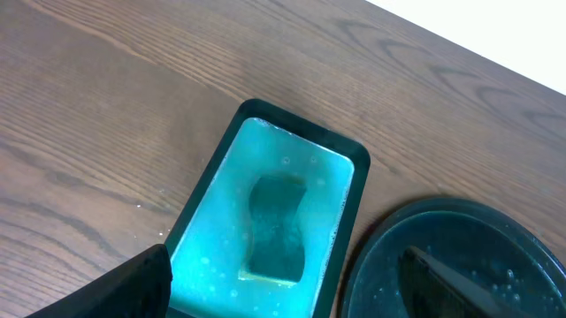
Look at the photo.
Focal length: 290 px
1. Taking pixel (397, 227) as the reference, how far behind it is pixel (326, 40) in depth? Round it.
0.12 metres.
